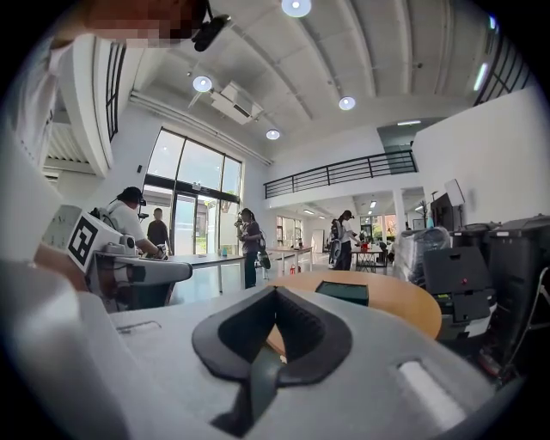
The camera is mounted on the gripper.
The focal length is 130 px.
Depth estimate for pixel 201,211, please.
398.5 centimeters

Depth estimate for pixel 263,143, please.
577.7 centimeters

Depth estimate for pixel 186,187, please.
344.5 centimeters

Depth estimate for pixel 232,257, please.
183.9 centimeters

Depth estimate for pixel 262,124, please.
459.7 centimeters

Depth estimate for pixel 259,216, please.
564.0 centimeters

